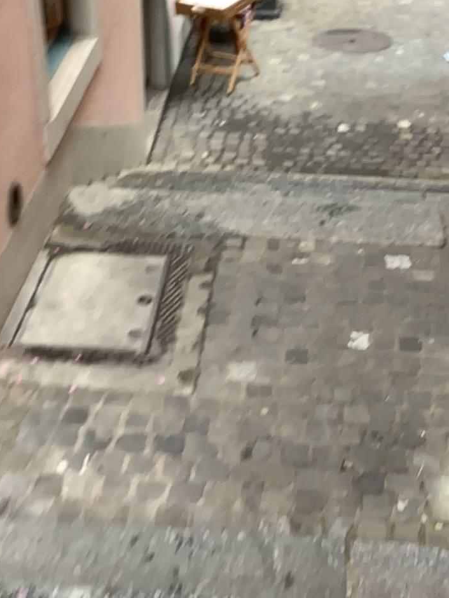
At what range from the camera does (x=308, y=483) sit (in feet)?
10.4

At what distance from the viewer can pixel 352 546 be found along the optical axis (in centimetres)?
285

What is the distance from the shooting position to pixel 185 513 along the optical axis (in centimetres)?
305

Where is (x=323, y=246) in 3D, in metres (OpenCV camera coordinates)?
(0.42, -0.23, 4.38)

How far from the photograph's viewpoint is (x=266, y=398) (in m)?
3.54

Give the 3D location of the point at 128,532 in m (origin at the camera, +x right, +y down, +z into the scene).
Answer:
(-0.26, 0.63, 2.89)

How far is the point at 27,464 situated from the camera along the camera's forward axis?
322cm

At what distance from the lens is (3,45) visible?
3.59m

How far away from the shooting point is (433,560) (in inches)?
108

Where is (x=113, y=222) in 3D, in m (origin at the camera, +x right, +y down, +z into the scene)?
(-0.49, -0.34, 4.54)

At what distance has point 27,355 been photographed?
3.70 metres

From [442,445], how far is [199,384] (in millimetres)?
853

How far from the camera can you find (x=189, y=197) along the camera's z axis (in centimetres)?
474
